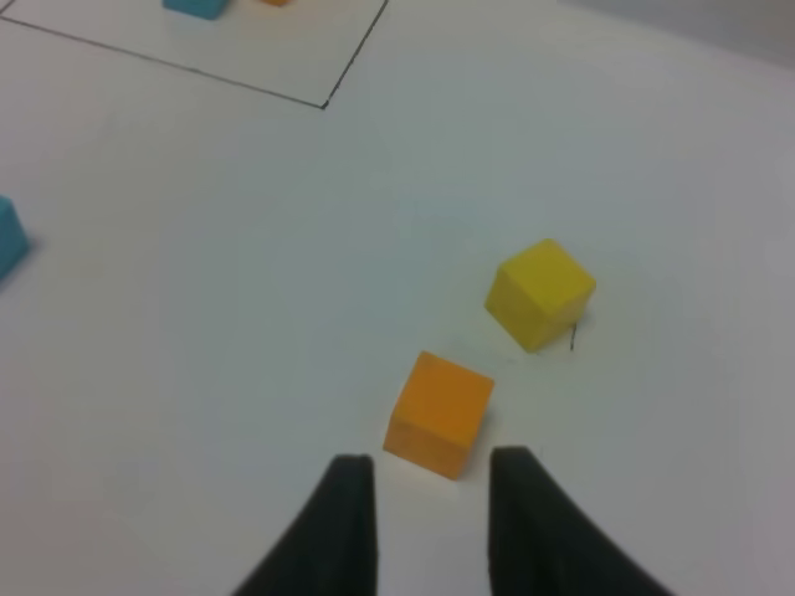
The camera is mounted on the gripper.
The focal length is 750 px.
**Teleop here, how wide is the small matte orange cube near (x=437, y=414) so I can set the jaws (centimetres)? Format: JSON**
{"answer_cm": 4}

